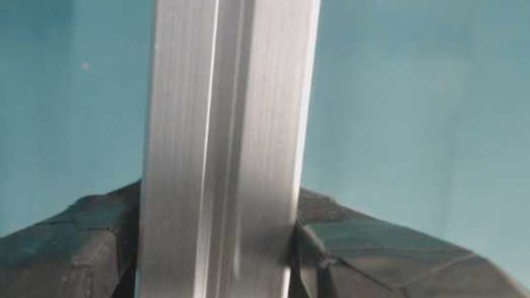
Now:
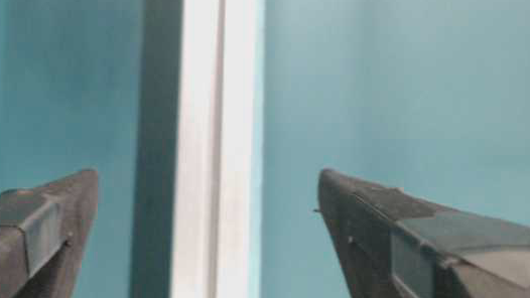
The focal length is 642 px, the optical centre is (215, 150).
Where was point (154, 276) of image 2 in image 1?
hidden
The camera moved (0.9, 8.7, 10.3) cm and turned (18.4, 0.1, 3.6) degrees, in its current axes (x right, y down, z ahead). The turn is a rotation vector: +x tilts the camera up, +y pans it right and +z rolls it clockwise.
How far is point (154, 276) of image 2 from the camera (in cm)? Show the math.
Match in image 1: hidden, so can't triangulate
Depth by eye ≈ 31.3 cm
